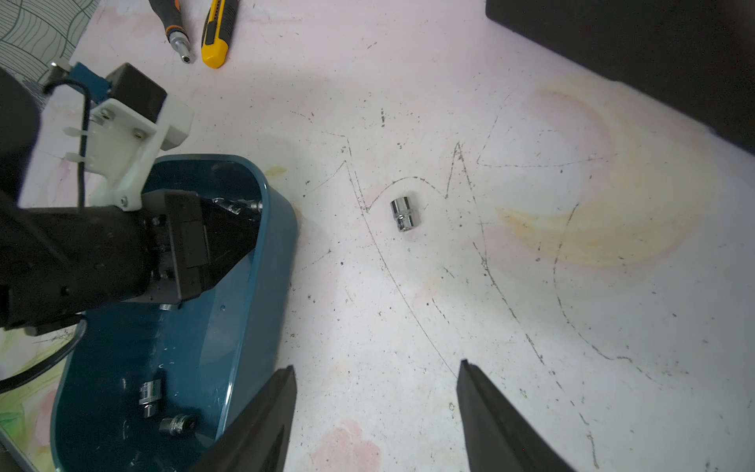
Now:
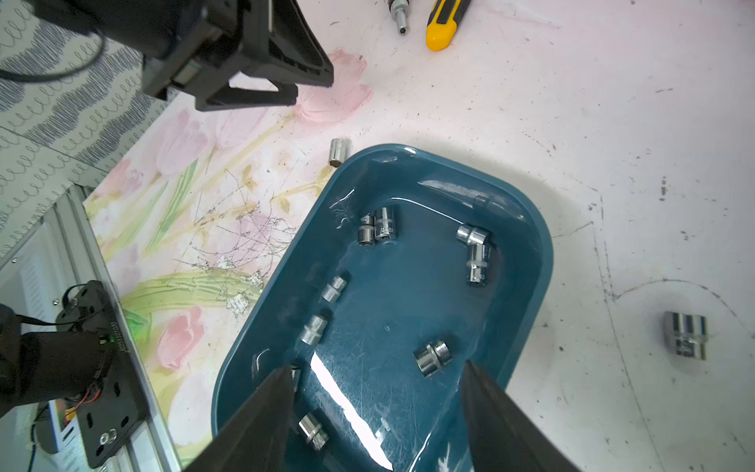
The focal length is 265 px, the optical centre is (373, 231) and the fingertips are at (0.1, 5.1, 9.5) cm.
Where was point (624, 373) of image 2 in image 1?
[381, 260]
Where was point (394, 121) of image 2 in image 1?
[198, 137]
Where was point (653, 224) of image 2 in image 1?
[381, 145]
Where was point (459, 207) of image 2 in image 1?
[239, 190]
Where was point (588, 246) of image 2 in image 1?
[346, 180]
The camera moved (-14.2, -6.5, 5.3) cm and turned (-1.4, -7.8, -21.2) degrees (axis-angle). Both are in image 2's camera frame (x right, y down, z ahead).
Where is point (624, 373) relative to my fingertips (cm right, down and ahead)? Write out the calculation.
Same point in image 1: (381, 260)
Lens distortion: small
With the camera's turn undone = (381, 260) rotated by (1.4, 7.8, 21.2) degrees = (407, 261)
Shift in x = 407 - 624 = -217 px
Pixels from centre = 407 - 373 = 34 px
Depth = (focal length · move right - pixels from centre · move ahead) / shift = (265 · (-14.2) - 34 · 5.3) / (-217) = (-3763 - 180.2) / (-217) = -3943.2 / (-217) = 18.2 cm
Right of the camera ≈ 17.3 cm
Down from the camera ≈ 9.2 cm
From the fingertips = (right, down, depth) - fingertips = (17.3, 9.2, 18.2) - (0.1, 5.1, 9.5) = (17.2, 4.1, 8.7) cm
Between the fingers? no
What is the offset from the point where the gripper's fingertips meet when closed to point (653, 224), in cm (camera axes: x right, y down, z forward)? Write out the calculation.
Same point in image 1: (381, 145)
Lens distortion: small
With the camera's turn undone = (381, 145) rotated by (1.4, 7.8, 21.2) degrees = (450, 152)
Shift in x = 450 - 653 = -203 px
Pixels from centre = 450 - 373 = 77 px
Depth = (focal length · move right - pixels from centre · move ahead) / shift = (265 · (-14.2) - 77 · 5.3) / (-203) = (-3763 - 408.1) / (-203) = -4171.1 / (-203) = 20.5 cm
Right of the camera = (x - centre x) · depth / focal length = (653 - 373) · 20.5 / 265 = 21.7 cm
Down from the camera = (y - centre y) · depth / focal length = (224 - 231) · 20.5 / 265 = -0.5 cm
From the fingertips = (right, down, depth) - fingertips = (21.7, -0.5, 20.5) - (0.1, 5.1, 9.5) = (21.6, -5.6, 11.0) cm
Between the fingers? no
